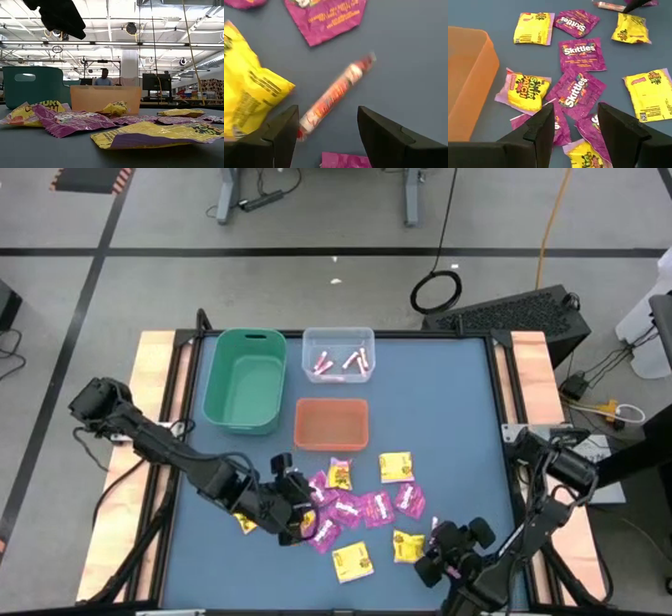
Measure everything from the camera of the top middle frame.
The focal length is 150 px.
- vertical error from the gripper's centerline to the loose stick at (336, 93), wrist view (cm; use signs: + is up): +0.8
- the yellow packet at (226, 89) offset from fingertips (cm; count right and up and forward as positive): [-7.2, +1.6, +0.0]
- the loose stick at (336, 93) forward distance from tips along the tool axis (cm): 1.1
